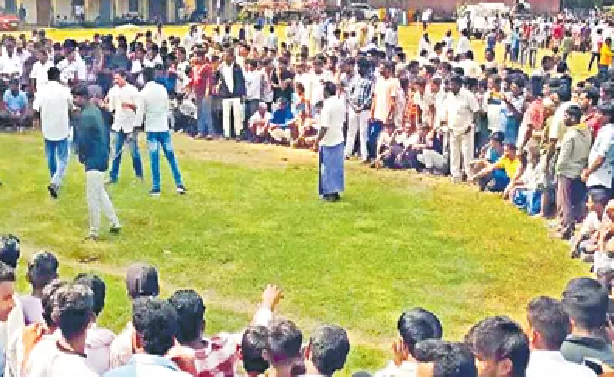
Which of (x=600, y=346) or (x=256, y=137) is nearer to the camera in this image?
(x=600, y=346)

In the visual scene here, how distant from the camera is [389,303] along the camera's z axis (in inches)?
336

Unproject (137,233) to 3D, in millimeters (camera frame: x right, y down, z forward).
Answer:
(-1925, 508, 10428)

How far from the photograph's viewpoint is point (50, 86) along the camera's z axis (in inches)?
451

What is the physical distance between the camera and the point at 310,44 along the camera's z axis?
33901 mm

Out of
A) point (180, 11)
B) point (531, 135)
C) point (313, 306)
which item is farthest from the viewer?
point (180, 11)

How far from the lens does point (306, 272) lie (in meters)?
9.30

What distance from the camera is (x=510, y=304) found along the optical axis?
874 centimetres

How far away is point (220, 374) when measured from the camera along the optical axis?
14.5 feet

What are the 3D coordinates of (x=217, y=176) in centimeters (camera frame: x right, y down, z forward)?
(-132, -18, 1376)

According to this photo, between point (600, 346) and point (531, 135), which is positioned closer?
point (600, 346)

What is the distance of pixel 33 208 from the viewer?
11.4 meters

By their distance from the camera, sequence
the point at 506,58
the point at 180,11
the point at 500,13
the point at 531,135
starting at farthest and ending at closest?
the point at 180,11, the point at 500,13, the point at 506,58, the point at 531,135

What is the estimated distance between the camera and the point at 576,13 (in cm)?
6009

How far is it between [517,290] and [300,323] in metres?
2.43

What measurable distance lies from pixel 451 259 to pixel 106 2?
1938 inches

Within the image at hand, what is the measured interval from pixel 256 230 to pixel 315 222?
84cm

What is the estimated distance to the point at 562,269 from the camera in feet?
32.4

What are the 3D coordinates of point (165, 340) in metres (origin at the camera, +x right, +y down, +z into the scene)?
(-0.58, 0.62, 3.73)

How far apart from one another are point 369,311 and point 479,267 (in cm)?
197

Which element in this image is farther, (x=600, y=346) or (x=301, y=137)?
(x=301, y=137)

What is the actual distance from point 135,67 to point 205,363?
15.3 meters

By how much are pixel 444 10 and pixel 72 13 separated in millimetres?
25671
